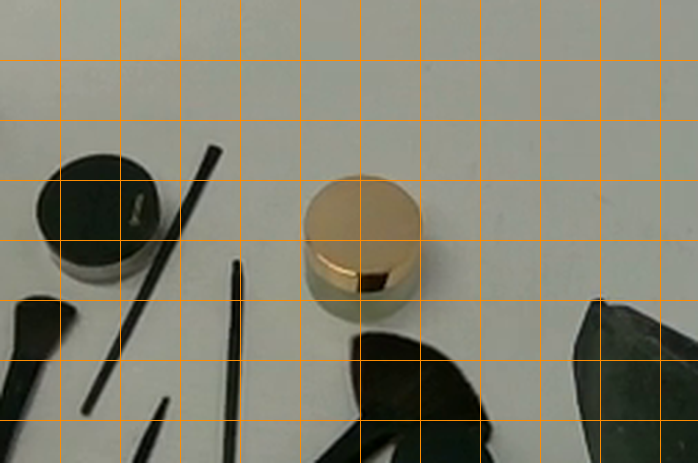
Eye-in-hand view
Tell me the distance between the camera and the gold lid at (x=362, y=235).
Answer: 0.503 m.
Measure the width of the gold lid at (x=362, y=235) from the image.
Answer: 0.052 m.
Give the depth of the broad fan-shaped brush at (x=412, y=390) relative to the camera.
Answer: 0.501 m.
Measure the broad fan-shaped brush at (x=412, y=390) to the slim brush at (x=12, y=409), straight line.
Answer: 0.185 m.
